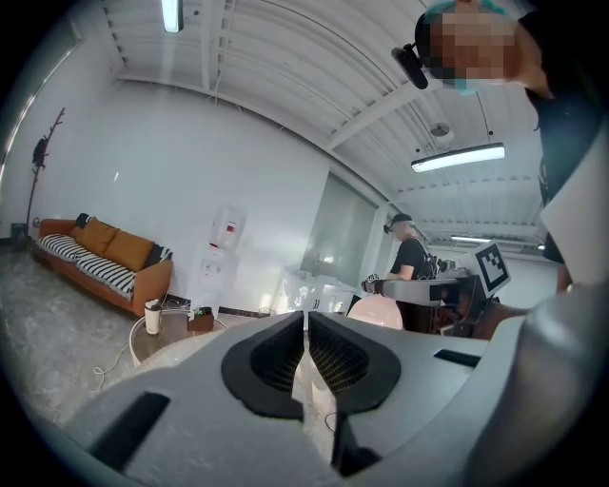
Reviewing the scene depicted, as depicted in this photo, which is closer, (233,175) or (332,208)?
(233,175)

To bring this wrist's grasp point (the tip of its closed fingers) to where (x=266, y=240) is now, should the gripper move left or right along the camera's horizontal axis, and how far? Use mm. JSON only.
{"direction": "left", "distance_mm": 437}

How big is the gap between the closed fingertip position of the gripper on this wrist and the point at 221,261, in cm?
124.3

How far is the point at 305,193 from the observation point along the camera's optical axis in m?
1.83

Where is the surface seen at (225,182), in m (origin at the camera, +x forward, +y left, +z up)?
(1.370, 0.842, 0.653)

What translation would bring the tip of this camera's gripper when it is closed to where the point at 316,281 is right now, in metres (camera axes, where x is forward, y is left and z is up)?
(1.765, -0.156, -0.465)

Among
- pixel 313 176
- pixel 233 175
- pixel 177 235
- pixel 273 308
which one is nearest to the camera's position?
pixel 177 235

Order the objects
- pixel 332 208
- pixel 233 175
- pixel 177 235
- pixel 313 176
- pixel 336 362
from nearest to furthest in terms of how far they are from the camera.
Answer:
pixel 336 362, pixel 177 235, pixel 233 175, pixel 313 176, pixel 332 208

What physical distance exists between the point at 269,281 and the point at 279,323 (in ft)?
5.49

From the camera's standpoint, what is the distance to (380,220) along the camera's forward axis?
2678 mm

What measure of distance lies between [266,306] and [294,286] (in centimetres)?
42.9

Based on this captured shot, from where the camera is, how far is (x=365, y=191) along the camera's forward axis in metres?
2.48

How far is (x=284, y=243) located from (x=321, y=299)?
30.24 inches

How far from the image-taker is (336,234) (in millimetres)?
2152

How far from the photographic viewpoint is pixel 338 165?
2078 mm

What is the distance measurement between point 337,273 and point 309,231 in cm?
84.4

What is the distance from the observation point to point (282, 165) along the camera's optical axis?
1.65 metres

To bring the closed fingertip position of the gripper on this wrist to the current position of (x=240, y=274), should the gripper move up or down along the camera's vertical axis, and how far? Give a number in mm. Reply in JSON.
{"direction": "down", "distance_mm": 303}

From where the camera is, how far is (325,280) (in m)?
2.03

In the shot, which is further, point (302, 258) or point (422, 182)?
point (422, 182)

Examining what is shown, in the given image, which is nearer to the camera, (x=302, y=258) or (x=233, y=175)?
(x=233, y=175)

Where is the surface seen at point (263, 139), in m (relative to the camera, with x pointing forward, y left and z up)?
(1.505, 0.504, 1.270)

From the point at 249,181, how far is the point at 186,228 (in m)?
0.84

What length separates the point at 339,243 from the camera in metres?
2.19

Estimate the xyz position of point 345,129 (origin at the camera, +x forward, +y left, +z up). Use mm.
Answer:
(1631, -573, 1550)

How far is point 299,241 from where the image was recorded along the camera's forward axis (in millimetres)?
1812

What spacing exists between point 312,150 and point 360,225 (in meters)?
1.46
